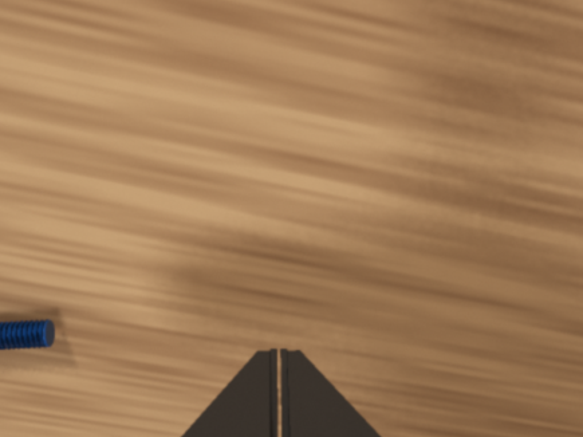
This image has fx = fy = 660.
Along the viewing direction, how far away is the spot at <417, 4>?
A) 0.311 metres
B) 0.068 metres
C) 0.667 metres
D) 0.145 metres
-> D
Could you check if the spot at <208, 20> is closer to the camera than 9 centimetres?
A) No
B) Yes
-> A
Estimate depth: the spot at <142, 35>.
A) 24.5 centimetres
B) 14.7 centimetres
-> B
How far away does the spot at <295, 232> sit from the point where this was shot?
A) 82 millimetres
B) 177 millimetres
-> B
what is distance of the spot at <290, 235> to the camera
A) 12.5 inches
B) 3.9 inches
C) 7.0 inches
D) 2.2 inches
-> C
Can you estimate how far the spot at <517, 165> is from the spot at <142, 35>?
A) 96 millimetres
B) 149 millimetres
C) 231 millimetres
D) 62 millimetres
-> A
